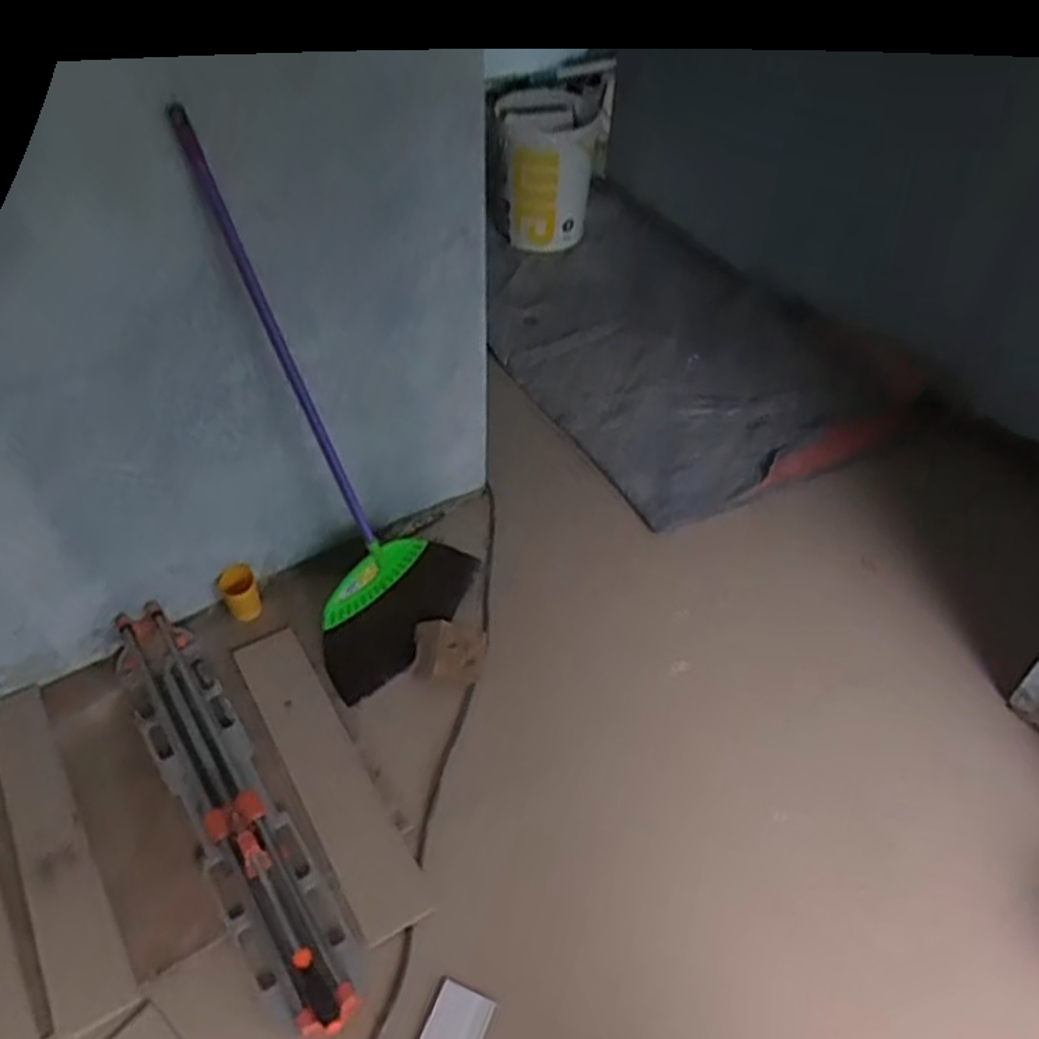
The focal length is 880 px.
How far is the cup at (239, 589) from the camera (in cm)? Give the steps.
Edges: (241, 562), (241, 622)
Actual span ≈ 10.9 cm
Span in the image = 622 - 562 = 60 px
Depth = focal length * actual span / span in the image = 880 * 10.9 / 60 = 159.9 cm
